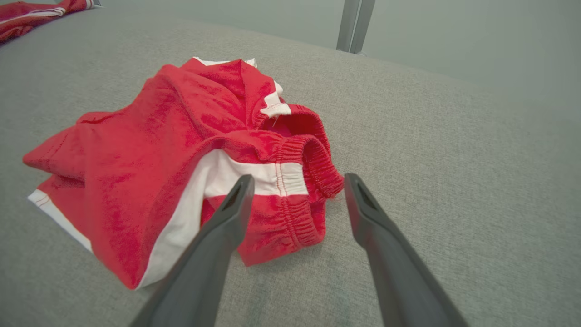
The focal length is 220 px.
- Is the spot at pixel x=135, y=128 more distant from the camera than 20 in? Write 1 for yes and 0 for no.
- 0
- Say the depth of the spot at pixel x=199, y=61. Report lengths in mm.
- The distance from the camera to the spot at pixel x=199, y=61 is 275 mm.
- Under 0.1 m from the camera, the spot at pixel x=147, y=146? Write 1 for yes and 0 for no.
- 0
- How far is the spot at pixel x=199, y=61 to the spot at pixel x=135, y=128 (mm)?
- The spot at pixel x=135, y=128 lies at a distance from the spot at pixel x=199, y=61 of about 119 mm.
